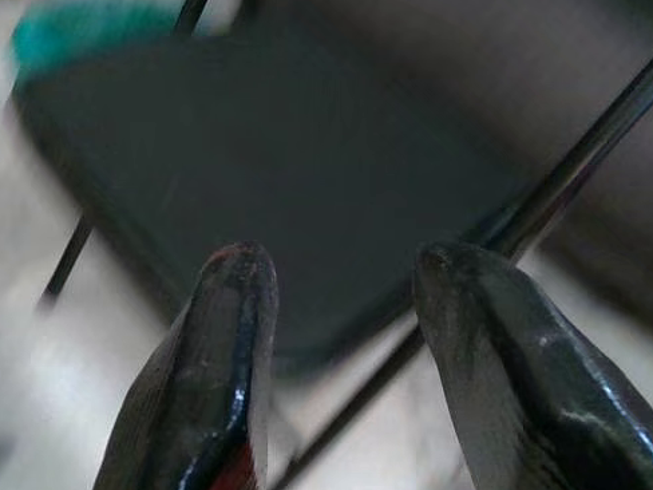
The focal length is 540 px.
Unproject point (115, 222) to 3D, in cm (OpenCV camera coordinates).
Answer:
(-16.0, -1.7, 39.7)

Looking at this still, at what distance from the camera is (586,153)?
45.4cm

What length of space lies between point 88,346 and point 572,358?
0.83 metres

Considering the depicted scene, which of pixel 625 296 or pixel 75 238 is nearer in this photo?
pixel 75 238

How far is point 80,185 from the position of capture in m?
0.41

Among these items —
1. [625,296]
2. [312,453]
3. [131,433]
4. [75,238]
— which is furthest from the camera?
[625,296]

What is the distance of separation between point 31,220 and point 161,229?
0.61 meters

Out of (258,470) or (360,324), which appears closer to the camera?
(258,470)

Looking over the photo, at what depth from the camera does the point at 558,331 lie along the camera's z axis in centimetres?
6.9

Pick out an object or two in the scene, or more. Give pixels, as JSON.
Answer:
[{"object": "black chair", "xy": [262, 162]}]

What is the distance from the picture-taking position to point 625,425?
0.06m

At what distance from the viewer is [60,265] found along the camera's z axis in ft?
2.52

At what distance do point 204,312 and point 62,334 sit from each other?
2.704 feet

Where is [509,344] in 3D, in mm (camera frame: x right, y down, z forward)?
(22, 12, 69)

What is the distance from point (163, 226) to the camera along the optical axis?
40.1cm

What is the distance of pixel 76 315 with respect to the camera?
2.660ft

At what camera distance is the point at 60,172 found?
16.82 inches
